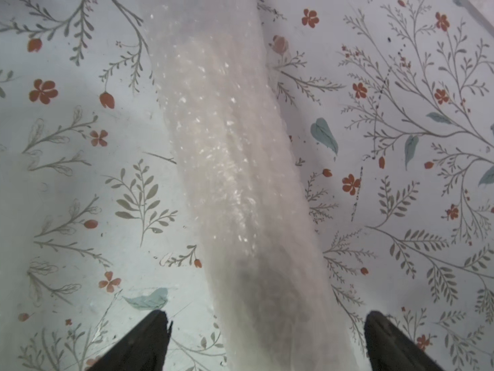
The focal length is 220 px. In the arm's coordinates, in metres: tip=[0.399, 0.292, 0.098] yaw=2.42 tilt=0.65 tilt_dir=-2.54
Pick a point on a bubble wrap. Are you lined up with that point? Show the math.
Bubble wrap: pixel (292, 361)
Going straight down, the gripper lands at: (260, 311)
Error right in the picture ≈ 0.016 m
Error up in the picture ≈ -0.021 m
Picture right, in the arm's axes = (cos(yaw), sin(yaw)) = (cos(2.42), sin(2.42)) = (-0.751, 0.661)
Picture up, in the arm's axes = (-sin(yaw), cos(yaw)) = (-0.661, -0.751)
Move = error right · picture right + error up · picture up = 0.016 · (-0.751, 0.661) + (-0.021) · (-0.661, -0.751) = (0.002, 0.026) m
Target = tip + move = (0.399, 0.292) + (0.002, 0.026) = (0.401, 0.318) m
Length of the move = √(0.002² + 0.026²) = 0.026 m
Lined up (within 0.02 m)? 0.026 ≥ 0.02, so no
